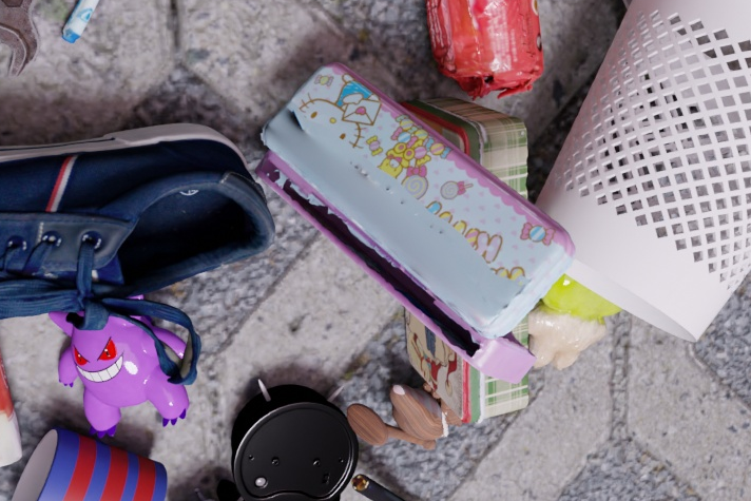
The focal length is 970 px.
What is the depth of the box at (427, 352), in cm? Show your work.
Edge pixels: (466, 101), (466, 424)
True size ≈ 22.0 cm
Apparent size = 424 - 101 = 323 px
Distance = focal length × true size / apparent size = 970 × 22.0 / 323 = 66.1 cm
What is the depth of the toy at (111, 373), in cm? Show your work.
Edge pixels: (59, 359), (190, 359)
True size ≈ 8.4 cm
Apparent size = 190 - 59 = 131 px
Distance = focal length × true size / apparent size = 970 × 8.4 / 131 = 62.2 cm
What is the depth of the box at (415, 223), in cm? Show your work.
Edge pixels: (276, 114), (530, 311)
True size ≈ 19.3 cm
Apparent size = √((530 - 276)² + (311 - 114)²) = 321 px
Distance = focal length × true size / apparent size = 970 × 19.3 / 321 = 58.3 cm
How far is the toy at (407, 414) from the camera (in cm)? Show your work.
Edge pixels: (345, 412), (460, 419)
True size ≈ 8.4 cm
Apparent size = √((460 - 345)² + (419 - 412)²) = 115 px
Distance = focal length × true size / apparent size = 970 × 8.4 / 115 = 70.9 cm
